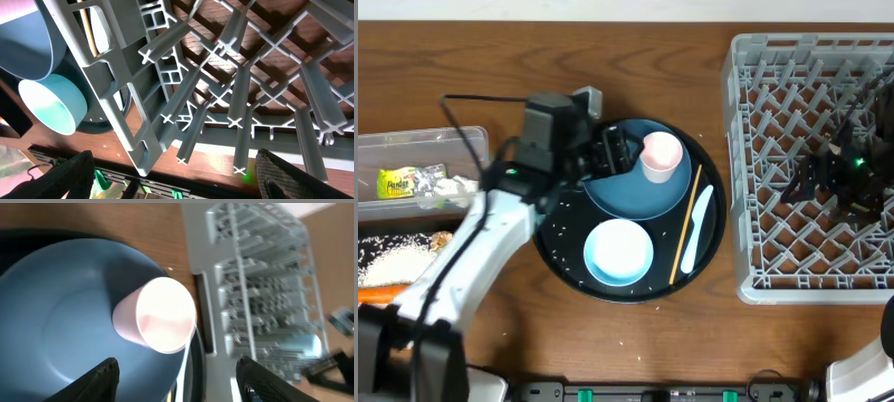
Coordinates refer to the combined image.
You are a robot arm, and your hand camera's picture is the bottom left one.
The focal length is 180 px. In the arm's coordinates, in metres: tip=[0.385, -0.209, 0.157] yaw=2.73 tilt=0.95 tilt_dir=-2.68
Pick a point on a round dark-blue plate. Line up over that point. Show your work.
Round dark-blue plate: at (55, 313)
Spot straight below the gripper: (87, 352)
Gap right in the picture ≈ -0.037 m
Gap up in the picture ≈ 0.040 m
Picture right, in the arm's axes = (cos(yaw), sin(yaw)) = (cos(2.73), sin(2.73)) = (-0.916, 0.400)
Picture up, in the arm's axes = (-sin(yaw), cos(yaw)) = (-0.400, -0.916)
Move = gap right × picture right + gap up × picture up = -0.037 × (-0.916, 0.400) + 0.040 × (-0.400, -0.916) = (0.018, -0.051) m
Goal = tip + move = (0.385, -0.209) + (0.018, -0.051) = (0.403, -0.260) m
Length of the move = √(0.018² + (-0.051)²) = 0.054 m
Lined up before moving (within 0.02 m)? 0.054 ≥ 0.02, so no
